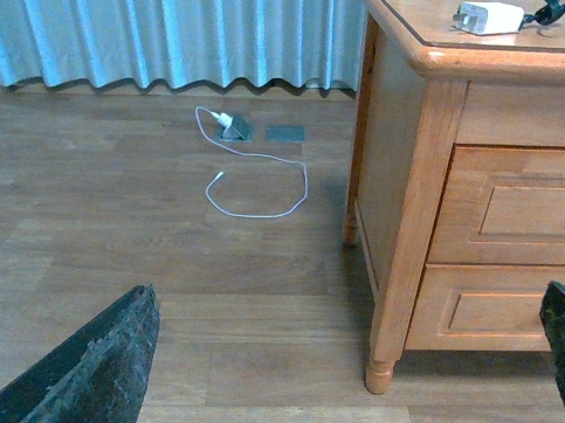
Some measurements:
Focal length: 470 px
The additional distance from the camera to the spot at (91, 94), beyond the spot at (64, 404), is five feet.
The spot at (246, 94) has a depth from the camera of six feet.
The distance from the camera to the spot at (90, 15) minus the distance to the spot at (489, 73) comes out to four feet.
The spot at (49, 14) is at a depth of five feet.
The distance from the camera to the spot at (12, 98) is five feet.
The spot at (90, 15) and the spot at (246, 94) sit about two feet from each other.
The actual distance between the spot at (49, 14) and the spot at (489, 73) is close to five feet.
